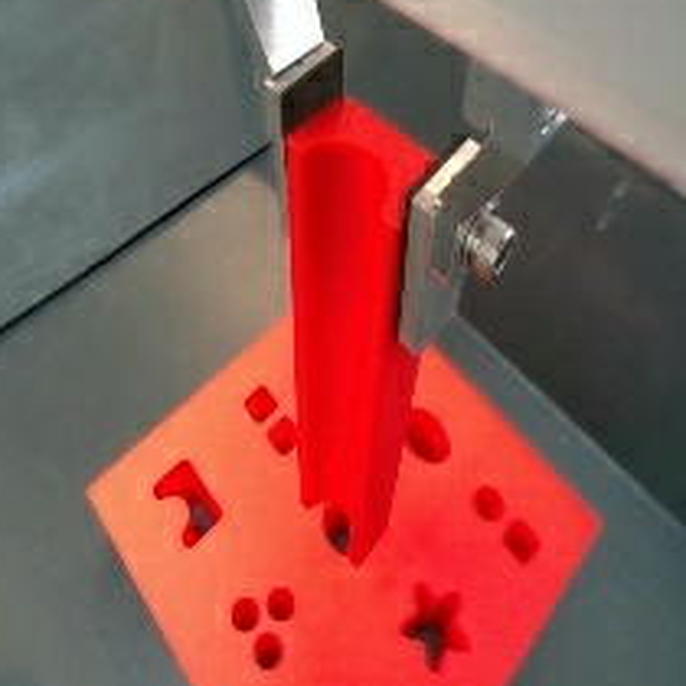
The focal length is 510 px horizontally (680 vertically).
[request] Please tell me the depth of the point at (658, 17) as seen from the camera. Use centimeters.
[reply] 6.2 cm.
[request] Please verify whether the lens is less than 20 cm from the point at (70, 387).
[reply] No.
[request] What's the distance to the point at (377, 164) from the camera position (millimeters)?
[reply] 122 mm.
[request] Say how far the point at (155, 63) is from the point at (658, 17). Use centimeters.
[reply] 50.5 cm.
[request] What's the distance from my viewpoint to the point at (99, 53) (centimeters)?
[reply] 45.9 cm.
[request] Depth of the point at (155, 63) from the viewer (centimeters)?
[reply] 48.5 cm.
